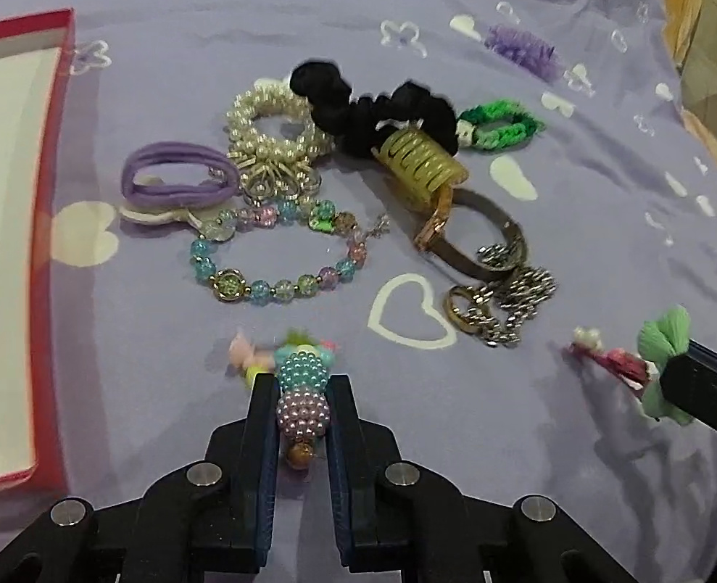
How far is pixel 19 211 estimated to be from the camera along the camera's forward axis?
0.152m

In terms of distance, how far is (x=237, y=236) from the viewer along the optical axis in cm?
18.0

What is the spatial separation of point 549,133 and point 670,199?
0.499ft

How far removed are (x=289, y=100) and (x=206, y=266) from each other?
0.121 metres

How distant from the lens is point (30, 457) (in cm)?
10.8

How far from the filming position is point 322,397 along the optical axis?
0.118m

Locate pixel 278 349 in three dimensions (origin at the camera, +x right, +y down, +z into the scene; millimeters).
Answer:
(-28, 20, 153)

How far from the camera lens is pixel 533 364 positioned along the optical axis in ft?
0.610

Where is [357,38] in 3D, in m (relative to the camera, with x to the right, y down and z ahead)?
(0.004, -0.191, 0.303)

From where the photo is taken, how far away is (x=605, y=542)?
13.8 cm

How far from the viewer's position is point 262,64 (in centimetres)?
25.3

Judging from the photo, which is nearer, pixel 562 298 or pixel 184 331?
pixel 184 331

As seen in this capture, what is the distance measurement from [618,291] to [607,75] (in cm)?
51.7

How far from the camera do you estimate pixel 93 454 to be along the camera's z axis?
11.4cm

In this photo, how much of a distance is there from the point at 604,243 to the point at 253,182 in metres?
0.218

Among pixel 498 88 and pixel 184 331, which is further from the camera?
pixel 498 88

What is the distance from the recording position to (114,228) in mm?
163

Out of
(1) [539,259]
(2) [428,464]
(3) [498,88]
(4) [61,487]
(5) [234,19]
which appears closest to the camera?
(4) [61,487]

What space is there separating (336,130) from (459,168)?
62mm

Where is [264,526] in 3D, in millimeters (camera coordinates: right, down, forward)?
(-16, 44, 73)

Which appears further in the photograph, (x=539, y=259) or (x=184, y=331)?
(x=539, y=259)

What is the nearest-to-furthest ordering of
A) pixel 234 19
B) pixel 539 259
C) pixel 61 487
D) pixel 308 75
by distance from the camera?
pixel 61 487
pixel 308 75
pixel 539 259
pixel 234 19

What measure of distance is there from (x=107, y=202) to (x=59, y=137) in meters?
0.059
